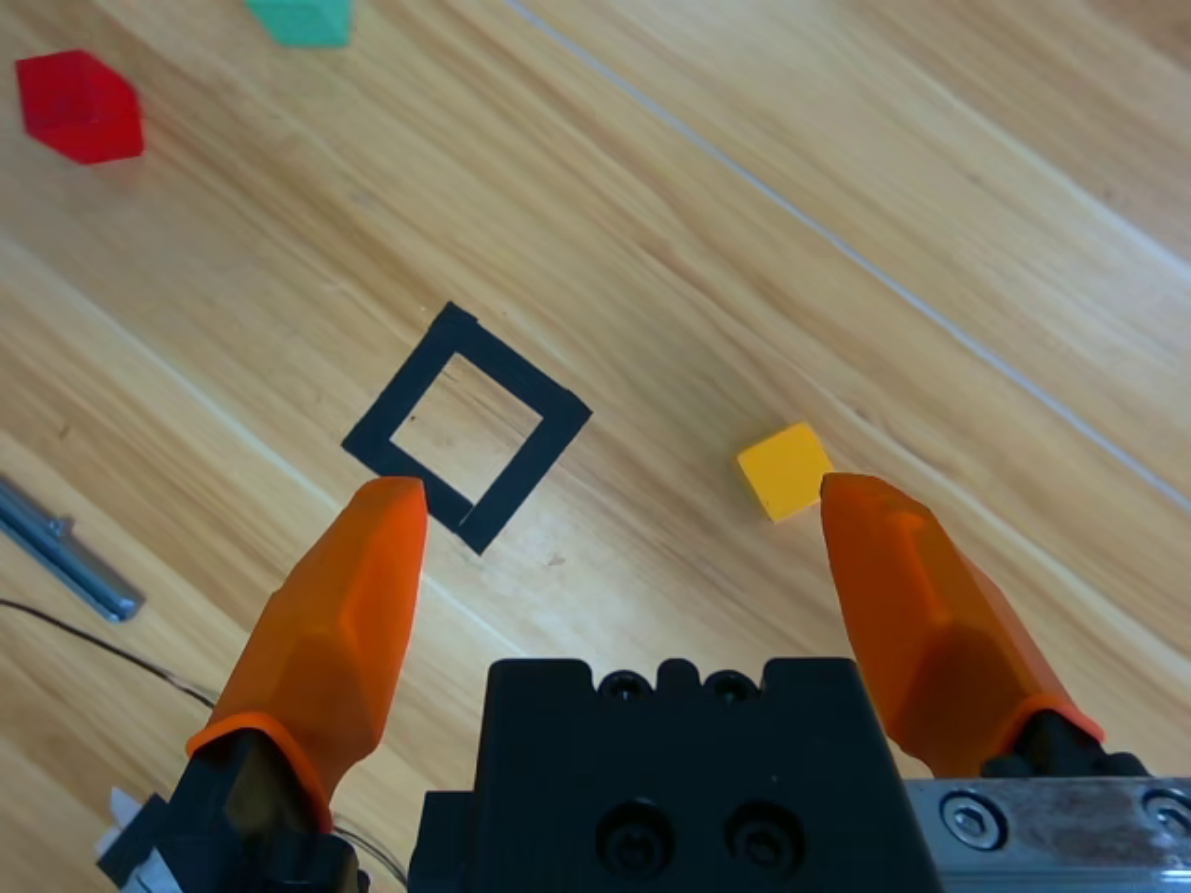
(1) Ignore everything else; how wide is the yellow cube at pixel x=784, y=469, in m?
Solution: Approximately 0.041 m
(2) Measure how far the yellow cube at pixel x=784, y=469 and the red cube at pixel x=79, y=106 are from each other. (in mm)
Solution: Approximately 415 mm
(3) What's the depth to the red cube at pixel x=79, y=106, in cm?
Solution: Approximately 38.3 cm
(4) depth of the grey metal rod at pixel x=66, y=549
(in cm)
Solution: Approximately 41.0 cm
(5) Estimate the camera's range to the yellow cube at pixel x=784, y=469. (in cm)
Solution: Approximately 35.8 cm
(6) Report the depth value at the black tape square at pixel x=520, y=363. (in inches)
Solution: Approximately 16.1 in
